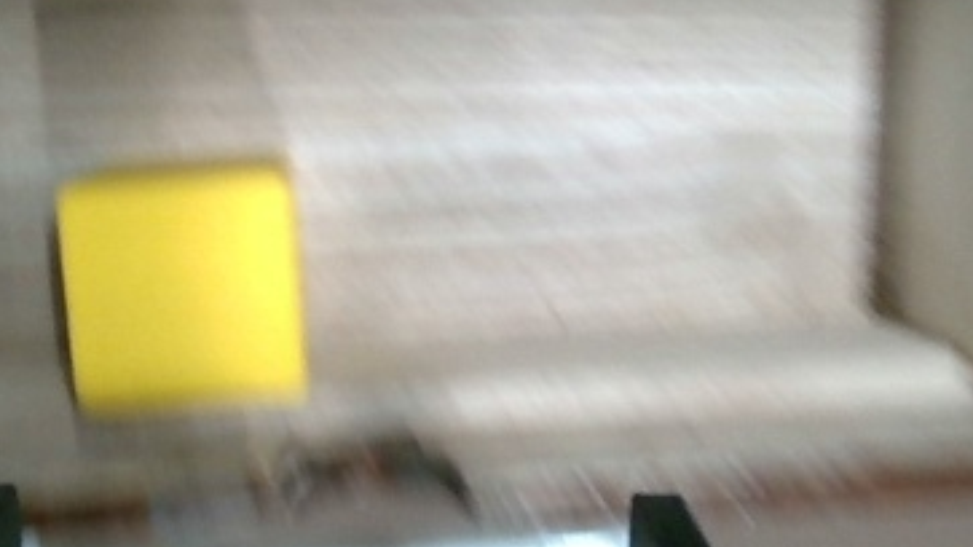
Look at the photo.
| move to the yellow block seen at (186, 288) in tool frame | 3.9 centimetres to the left; 1.6 centimetres up; 8.2 centimetres forward. |
